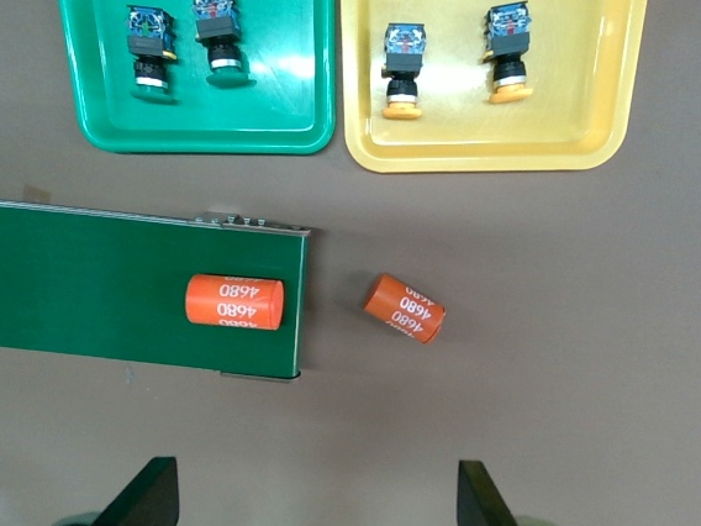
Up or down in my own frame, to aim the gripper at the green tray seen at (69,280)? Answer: up
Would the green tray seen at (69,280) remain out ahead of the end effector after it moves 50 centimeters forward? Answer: no
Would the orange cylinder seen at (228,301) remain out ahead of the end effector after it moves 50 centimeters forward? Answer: no
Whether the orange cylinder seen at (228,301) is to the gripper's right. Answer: no
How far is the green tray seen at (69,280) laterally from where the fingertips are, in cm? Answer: 26.8 centimeters to the left
